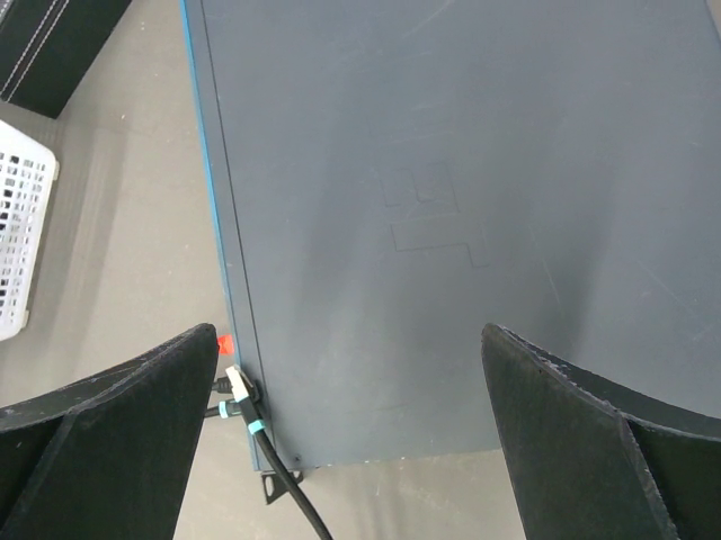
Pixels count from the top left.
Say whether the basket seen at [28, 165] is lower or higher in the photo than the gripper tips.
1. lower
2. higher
2
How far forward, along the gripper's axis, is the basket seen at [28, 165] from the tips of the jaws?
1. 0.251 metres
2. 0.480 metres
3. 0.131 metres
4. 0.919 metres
1
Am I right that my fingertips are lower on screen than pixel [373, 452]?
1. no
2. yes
1
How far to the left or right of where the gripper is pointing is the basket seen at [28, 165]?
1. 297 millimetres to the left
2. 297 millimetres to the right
1
